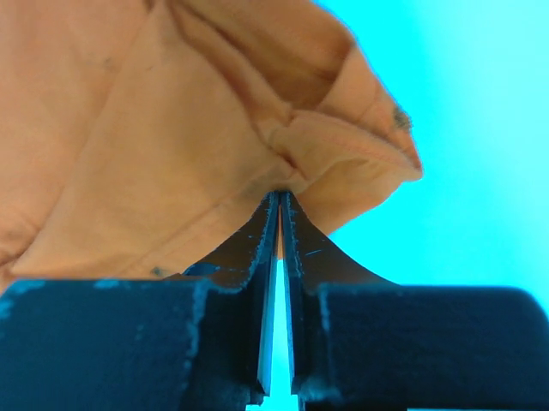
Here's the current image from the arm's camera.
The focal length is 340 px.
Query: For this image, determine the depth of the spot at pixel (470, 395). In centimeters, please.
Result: It's 3.0 cm away.
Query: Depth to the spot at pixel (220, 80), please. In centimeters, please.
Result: That's 14.6 cm.
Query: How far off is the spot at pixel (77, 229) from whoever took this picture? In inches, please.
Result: Looks like 7.3 in.
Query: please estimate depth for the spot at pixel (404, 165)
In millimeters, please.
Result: Its depth is about 146 mm.
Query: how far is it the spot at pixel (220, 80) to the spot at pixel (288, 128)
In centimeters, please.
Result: About 3.6 cm, straight-line.
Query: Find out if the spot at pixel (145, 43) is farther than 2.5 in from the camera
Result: yep
